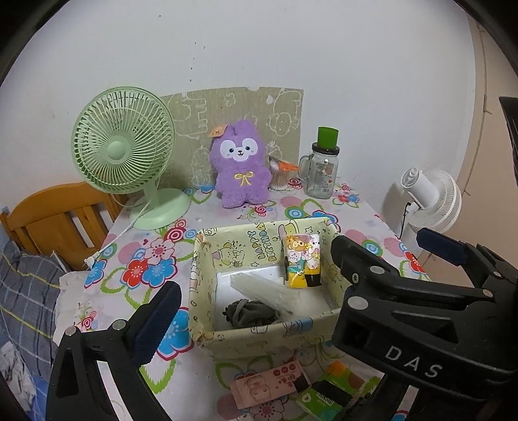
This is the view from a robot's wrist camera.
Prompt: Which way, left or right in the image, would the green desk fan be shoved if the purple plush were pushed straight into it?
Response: Left.

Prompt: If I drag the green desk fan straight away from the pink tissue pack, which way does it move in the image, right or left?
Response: Left.

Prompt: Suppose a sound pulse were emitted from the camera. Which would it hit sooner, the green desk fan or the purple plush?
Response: The green desk fan.

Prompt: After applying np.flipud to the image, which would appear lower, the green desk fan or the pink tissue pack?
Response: The green desk fan.

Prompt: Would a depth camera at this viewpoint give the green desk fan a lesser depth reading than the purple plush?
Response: Yes.

